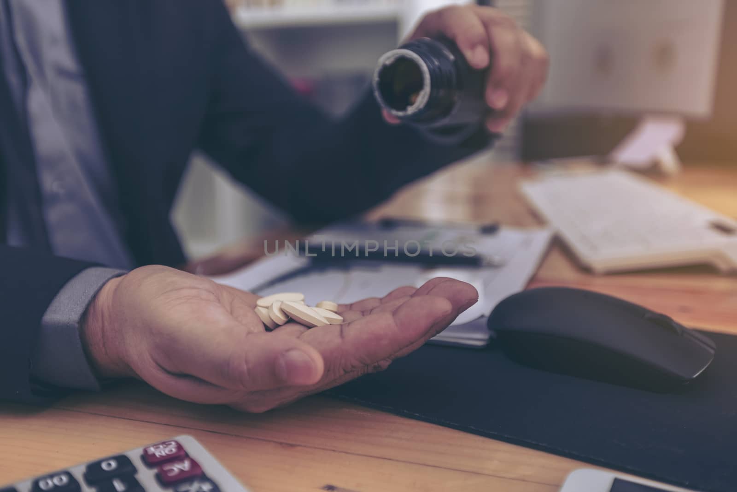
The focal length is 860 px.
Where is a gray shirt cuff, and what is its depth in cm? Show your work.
Pixel: (65, 333)
Edge pixels: (55, 384), (87, 269)
Apparent span = sqrt((87 - 55)^2 + (384 - 269)^2) = 119 px
Real span: about 5.1 cm
Depth = focal length * real span / apparent span = 860 * 5.1 / 119 = 36.9 cm
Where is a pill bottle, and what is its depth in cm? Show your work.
Pixel: (431, 86)
Edge pixels: (378, 64), (487, 110)
Apparent span = sqrt((487 - 378)^2 + (110 - 64)^2) = 118 px
Real span: about 6.7 cm
Depth = focal length * real span / apparent span = 860 * 6.7 / 118 = 48.8 cm
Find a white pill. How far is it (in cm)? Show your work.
Pixel: (304, 314)
Edge pixels: (282, 304), (329, 324)
Apparent span = sqrt((329 - 282)^2 + (324 - 304)^2) = 51 px
Real span: about 2.1 cm
Depth = focal length * real span / apparent span = 860 * 2.1 / 51 = 35.4 cm
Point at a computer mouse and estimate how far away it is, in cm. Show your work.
Pixel: (599, 338)
Edge pixels: (490, 316), (711, 360)
Apparent span = sqrt((711 - 490)^2 + (360 - 316)^2) = 225 px
Real span: about 9.9 cm
Depth = focal length * real span / apparent span = 860 * 9.9 / 225 = 37.8 cm
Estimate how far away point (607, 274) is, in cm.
54.9
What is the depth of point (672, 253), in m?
0.55
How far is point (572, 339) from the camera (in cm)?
37.2
